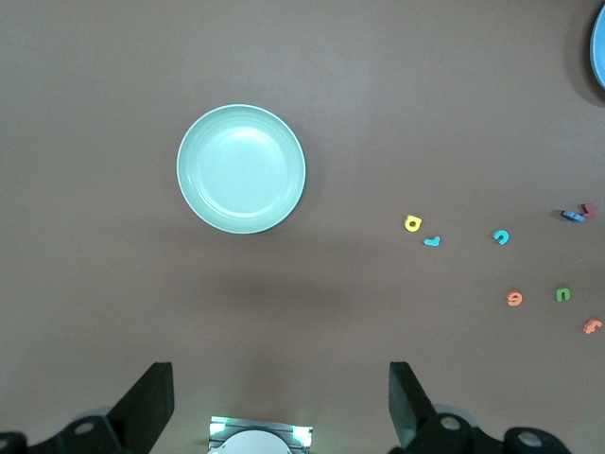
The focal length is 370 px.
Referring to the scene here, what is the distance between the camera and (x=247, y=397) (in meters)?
0.68

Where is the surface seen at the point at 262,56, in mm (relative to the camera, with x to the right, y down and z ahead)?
(-65, -264, 551)

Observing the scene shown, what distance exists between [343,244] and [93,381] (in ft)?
1.71

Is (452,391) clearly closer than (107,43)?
No

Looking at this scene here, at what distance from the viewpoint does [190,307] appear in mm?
636

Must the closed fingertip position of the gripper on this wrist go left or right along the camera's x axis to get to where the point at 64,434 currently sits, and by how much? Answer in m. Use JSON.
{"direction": "left", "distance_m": 0.057}

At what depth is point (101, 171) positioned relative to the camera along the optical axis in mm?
580

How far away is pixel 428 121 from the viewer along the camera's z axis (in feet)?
1.91

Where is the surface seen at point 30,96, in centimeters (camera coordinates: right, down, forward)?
(-41.7, -20.5, 55.2)

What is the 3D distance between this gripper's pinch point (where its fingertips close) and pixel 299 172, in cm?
43.7

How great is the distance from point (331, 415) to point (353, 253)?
32.2 cm

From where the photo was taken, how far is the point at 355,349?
2.179ft

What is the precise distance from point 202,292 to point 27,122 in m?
0.38

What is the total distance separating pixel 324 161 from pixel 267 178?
95 mm

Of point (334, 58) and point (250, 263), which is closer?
point (334, 58)

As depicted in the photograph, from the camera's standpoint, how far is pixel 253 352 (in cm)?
65.9

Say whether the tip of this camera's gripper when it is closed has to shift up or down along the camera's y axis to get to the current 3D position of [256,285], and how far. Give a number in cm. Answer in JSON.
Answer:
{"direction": "down", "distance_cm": 3.1}

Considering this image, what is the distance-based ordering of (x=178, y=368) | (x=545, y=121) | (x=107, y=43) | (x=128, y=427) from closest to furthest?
1. (x=128, y=427)
2. (x=107, y=43)
3. (x=545, y=121)
4. (x=178, y=368)

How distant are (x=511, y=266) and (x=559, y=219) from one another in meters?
0.11

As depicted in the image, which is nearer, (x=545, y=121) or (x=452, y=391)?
(x=545, y=121)

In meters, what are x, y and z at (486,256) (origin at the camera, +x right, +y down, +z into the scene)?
(0.315, 0.045, 0.635)

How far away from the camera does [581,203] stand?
62.0 cm

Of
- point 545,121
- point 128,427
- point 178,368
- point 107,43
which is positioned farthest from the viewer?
point 178,368

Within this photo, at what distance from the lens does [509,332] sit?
66.9 cm

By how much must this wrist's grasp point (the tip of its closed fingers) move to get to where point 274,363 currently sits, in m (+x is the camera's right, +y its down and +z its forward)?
(-0.046, 0.179, 0.501)

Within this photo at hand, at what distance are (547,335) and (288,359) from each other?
1.579 feet

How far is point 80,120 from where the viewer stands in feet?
1.84
